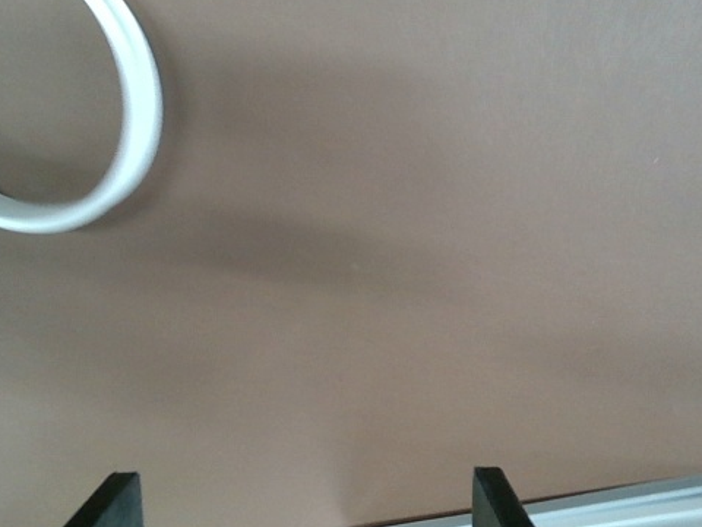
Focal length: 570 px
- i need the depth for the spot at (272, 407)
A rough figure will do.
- around 15 in
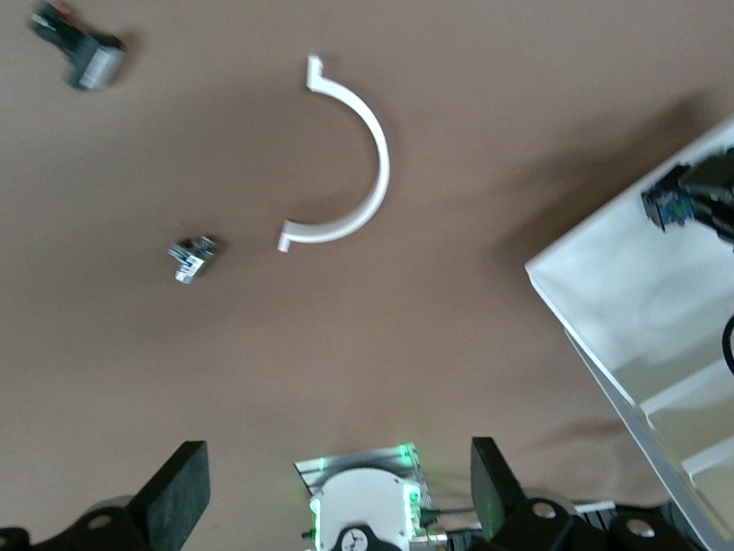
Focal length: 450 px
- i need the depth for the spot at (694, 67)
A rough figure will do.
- around 16 in
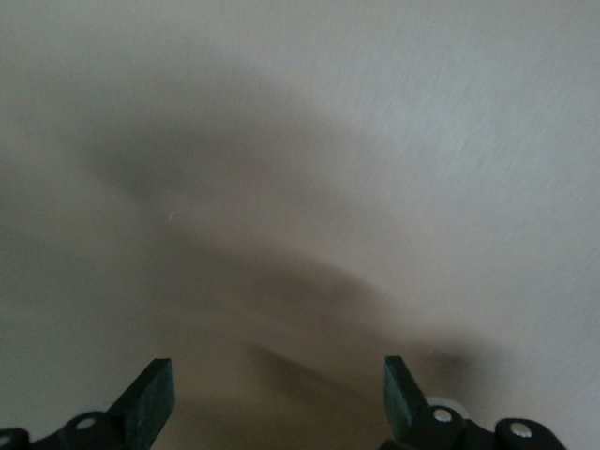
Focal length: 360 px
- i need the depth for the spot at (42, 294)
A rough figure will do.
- around 7 in
